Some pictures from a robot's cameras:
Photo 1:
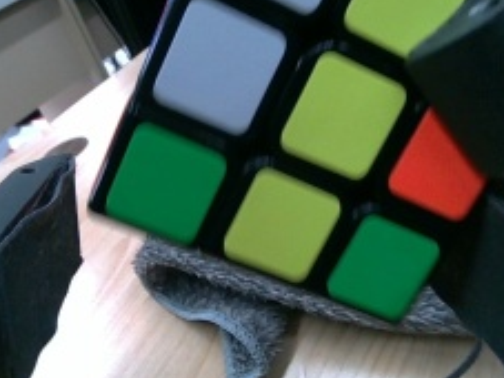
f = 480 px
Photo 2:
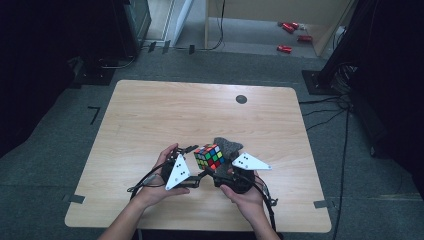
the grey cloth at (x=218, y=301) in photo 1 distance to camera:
0.211 metres
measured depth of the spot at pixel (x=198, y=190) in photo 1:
0.098 metres
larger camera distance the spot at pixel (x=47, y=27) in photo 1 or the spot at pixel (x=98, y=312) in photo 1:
the spot at pixel (x=47, y=27) in photo 1
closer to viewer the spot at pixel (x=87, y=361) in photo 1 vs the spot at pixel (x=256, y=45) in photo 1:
the spot at pixel (x=256, y=45) in photo 1
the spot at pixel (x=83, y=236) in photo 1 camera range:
0.310 metres
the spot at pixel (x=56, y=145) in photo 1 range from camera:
0.452 metres
